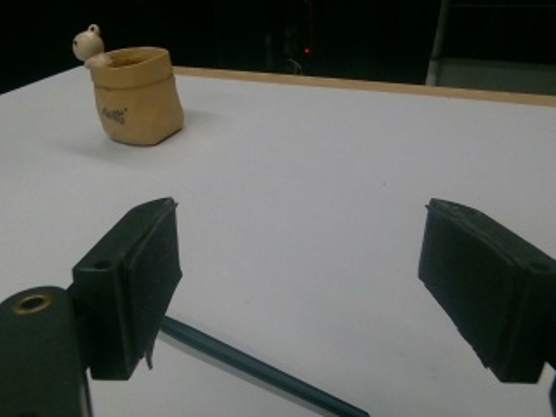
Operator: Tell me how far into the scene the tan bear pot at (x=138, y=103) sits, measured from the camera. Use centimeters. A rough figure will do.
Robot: About 34 centimeters.
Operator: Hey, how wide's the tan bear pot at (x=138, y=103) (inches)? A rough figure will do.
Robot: About 3 inches.
